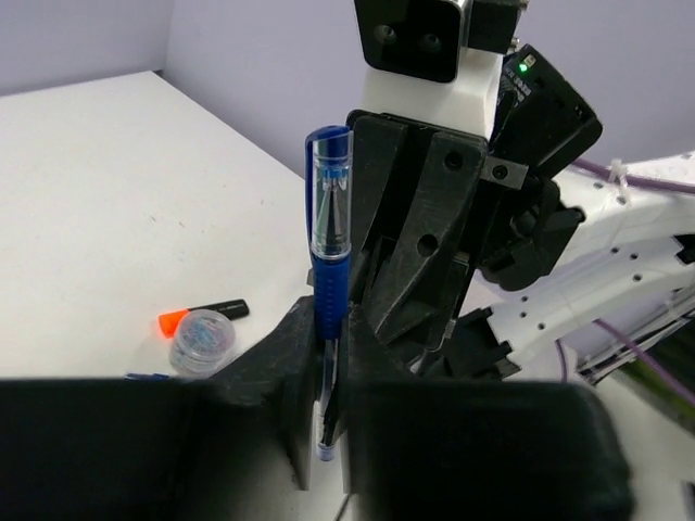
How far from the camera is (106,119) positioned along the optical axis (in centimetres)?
67.0

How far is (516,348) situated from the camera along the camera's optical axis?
17.88 inches

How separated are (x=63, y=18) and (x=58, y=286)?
425 millimetres

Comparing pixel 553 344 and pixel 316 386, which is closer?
pixel 316 386

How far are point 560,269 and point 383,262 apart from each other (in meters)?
0.356

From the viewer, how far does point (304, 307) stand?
0.442 feet

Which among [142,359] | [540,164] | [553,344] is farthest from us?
[553,344]

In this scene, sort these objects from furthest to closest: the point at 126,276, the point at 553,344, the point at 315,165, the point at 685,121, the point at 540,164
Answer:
1. the point at 553,344
2. the point at 685,121
3. the point at 126,276
4. the point at 540,164
5. the point at 315,165

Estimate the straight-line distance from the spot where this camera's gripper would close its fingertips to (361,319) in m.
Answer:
0.029

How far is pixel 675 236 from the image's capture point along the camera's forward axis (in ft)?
1.304

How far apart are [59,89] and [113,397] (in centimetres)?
82.3

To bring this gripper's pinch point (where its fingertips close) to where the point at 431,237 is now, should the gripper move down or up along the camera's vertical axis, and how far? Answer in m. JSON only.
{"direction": "up", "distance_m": 0.027}

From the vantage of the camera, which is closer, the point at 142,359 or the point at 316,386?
the point at 316,386

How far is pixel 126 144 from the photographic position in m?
0.652

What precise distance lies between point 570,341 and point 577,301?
39.2cm

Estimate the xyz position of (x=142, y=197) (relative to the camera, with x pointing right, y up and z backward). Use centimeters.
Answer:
(-28.8, 9.5, -59.5)

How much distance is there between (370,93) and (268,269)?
44.3cm

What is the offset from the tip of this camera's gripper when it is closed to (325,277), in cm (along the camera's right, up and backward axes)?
(0.0, 1.3, 2.9)

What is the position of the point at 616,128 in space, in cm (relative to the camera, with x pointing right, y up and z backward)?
(38.1, 19.3, -59.9)

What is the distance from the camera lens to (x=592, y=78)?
582 mm

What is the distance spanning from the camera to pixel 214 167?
70.7cm

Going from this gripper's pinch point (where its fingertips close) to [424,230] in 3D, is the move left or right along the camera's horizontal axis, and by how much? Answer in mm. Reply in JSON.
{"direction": "right", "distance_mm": 35}

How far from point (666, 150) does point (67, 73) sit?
908 millimetres

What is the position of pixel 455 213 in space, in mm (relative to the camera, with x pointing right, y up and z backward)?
(41, 19, -162)

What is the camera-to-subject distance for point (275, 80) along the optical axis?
77.0 centimetres

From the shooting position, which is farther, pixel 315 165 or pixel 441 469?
pixel 315 165

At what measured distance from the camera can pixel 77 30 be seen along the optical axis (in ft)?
2.122
